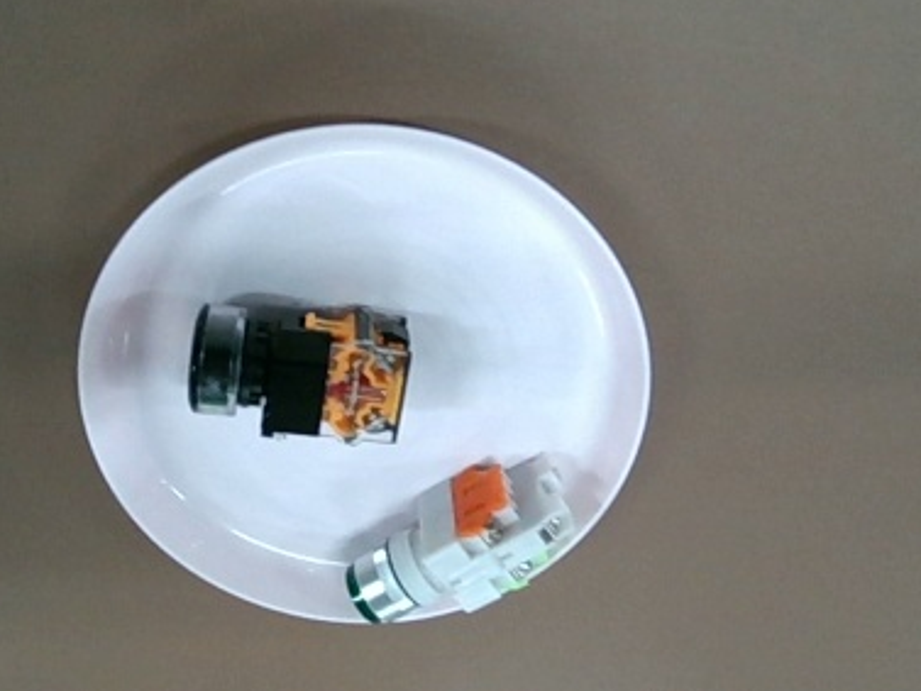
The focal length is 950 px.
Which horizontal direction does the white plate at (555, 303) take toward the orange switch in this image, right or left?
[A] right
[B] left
B
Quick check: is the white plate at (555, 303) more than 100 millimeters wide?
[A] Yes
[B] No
A
